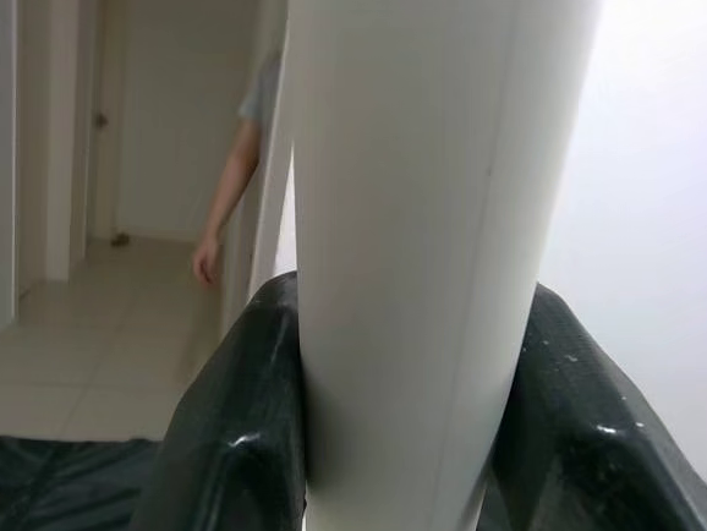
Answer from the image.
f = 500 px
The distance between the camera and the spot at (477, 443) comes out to 2.6 inches.
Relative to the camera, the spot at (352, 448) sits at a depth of 2.7 inches.
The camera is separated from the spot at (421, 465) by 2.6 inches.
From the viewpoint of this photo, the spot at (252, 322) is 2.7 inches away.
